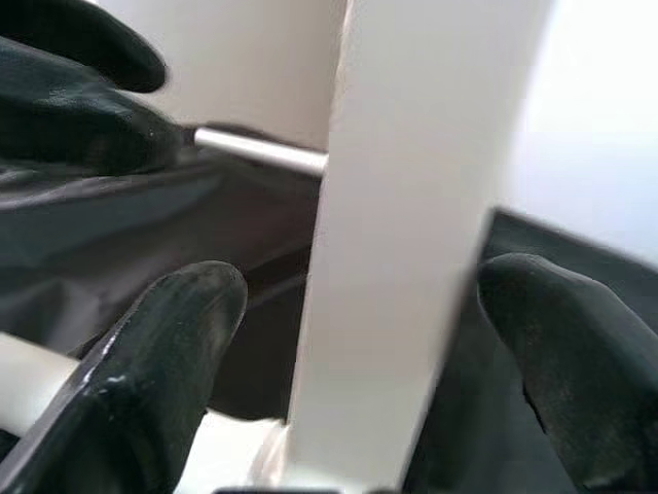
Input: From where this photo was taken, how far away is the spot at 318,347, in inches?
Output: 4.0 inches
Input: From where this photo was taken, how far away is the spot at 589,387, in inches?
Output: 2.5 inches
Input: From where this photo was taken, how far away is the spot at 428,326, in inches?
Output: 3.7 inches
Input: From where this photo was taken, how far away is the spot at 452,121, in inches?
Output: 3.1 inches
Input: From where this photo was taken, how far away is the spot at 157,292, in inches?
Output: 3.0 inches
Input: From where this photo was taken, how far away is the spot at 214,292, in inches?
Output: 3.2 inches
